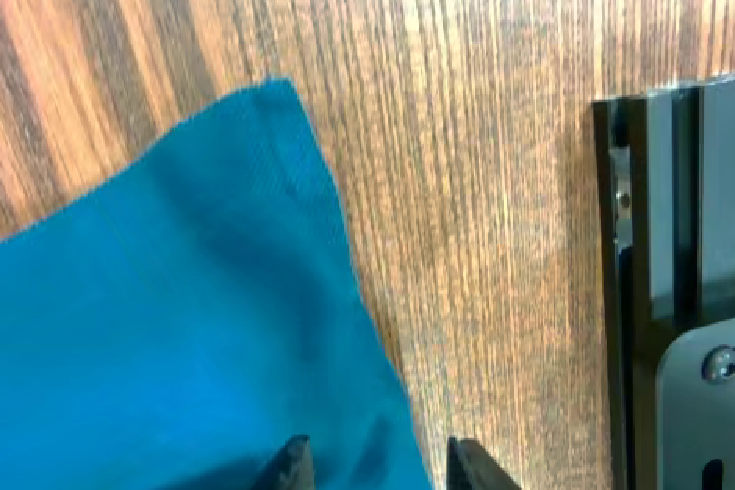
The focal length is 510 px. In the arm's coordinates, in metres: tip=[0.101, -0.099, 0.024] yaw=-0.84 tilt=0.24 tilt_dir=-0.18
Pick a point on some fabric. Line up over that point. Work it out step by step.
Fabric: at (149, 340)
Where the gripper would land: (365, 371)
Gap right in the picture ≈ -0.050 m
Gap up in the picture ≈ 0.013 m
Picture right, in the arm's axes = (cos(yaw), sin(yaw)) = (cos(-0.84), sin(-0.84)) = (0.667, -0.745)
Picture up, in the arm's axes = (-sin(yaw), cos(yaw)) = (0.745, 0.667)
Move = gap right * picture right + gap up * picture up = -0.050 * (0.667, -0.745) + 0.013 * (0.745, 0.667) = (-0.024, 0.046) m
New position = tip + move = (0.101, -0.099) + (-0.024, 0.046) = (0.077, -0.053) m
Distance to move = sqrt((-0.024)^2 + 0.046^2) = 0.052 m
Already lined up (within 0.02 m)? 0.052 >= 0.02, so no
